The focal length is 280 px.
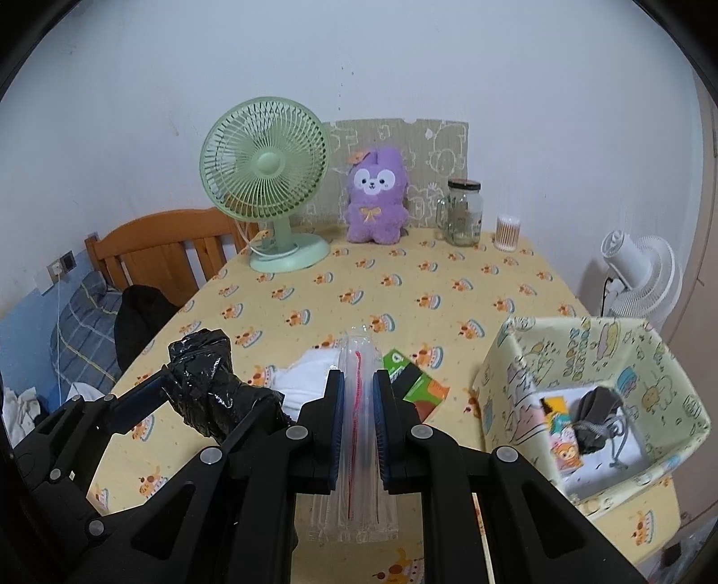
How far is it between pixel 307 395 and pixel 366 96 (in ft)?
2.08

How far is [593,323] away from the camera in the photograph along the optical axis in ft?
0.59

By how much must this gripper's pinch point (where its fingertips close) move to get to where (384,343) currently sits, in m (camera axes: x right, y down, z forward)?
(0.032, 0.004, 0.202)

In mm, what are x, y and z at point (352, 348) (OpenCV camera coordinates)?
(-3, 21, 147)

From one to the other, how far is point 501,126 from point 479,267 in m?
0.38

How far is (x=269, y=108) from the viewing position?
32.7cm

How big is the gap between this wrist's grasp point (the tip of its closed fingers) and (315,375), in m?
0.12

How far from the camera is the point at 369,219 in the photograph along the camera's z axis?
0.56 m

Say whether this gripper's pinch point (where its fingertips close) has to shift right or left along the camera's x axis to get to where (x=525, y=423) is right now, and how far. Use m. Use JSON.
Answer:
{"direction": "right", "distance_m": 0.097}

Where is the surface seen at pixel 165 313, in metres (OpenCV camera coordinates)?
(-0.618, 0.013, 0.740)

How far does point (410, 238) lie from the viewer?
612mm

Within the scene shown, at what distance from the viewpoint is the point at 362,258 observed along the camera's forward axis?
1.756ft

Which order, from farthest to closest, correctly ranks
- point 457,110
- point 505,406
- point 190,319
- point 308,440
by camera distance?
point 457,110
point 190,319
point 505,406
point 308,440

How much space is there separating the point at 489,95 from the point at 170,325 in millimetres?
822

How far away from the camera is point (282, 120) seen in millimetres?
347

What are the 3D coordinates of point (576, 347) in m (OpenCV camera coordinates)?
(0.197, 0.034, 0.190)

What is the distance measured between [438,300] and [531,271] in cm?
23.3

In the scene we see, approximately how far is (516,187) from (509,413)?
63.4 cm

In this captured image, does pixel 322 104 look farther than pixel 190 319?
Yes

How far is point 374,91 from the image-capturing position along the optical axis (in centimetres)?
49.1

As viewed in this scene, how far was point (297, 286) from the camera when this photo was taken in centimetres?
46.2

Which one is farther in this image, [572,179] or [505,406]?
[572,179]

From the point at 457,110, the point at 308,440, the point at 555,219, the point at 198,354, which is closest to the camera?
the point at 308,440

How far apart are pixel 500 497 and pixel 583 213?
0.84 m

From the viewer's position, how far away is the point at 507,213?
607 millimetres

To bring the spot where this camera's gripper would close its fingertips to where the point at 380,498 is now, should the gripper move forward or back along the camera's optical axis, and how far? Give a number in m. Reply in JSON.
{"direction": "back", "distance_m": 0.046}
